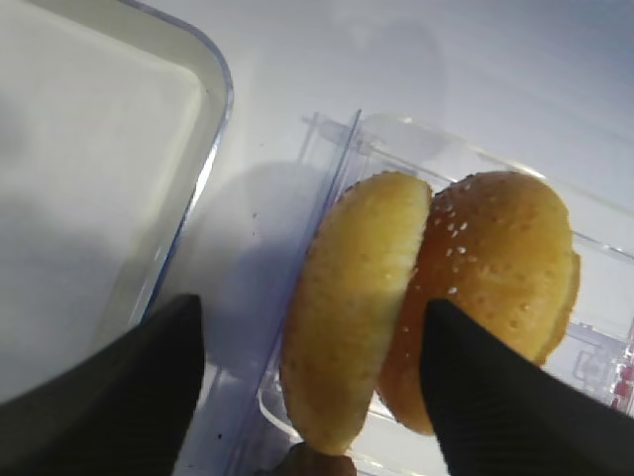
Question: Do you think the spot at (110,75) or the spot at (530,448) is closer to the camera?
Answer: the spot at (530,448)

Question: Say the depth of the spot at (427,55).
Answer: approximately 0.234 m

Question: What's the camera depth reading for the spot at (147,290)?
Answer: approximately 0.210 m

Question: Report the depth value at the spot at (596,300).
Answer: approximately 0.241 m

